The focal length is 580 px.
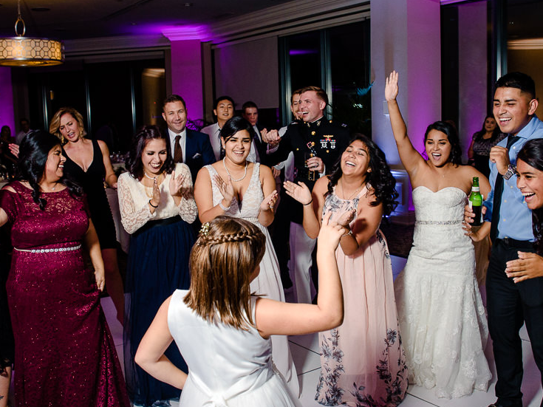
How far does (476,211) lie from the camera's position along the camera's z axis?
300 cm

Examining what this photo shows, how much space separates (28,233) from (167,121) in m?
2.01

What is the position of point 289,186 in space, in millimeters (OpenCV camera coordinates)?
(81, -78, 2654)

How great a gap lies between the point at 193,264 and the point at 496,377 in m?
2.62

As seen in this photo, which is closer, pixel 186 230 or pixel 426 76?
pixel 186 230

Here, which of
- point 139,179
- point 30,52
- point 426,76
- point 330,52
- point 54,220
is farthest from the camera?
point 330,52

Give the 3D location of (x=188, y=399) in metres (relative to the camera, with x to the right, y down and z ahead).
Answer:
(-0.24, 0.57, 1.68)

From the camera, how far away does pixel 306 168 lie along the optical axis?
14.6 feet

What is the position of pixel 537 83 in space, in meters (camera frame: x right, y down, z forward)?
(5.18, -2.33, 11.27)

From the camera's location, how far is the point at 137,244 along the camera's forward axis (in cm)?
324

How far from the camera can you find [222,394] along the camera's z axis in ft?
5.32

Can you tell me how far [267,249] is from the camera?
335 cm

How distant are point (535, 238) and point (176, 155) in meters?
2.59

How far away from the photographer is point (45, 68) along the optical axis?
584 inches

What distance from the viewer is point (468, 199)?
3217 mm

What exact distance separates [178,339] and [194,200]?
1787mm

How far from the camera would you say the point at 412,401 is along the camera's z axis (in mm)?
3165

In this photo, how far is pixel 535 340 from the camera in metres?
2.64

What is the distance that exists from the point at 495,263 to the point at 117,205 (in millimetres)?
5479

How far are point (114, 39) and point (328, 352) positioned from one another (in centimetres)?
1233

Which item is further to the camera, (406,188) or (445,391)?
(406,188)

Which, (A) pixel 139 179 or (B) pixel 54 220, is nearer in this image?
(B) pixel 54 220

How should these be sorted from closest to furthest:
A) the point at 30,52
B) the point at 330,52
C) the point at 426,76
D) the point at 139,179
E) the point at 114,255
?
the point at 139,179 < the point at 114,255 < the point at 30,52 < the point at 426,76 < the point at 330,52
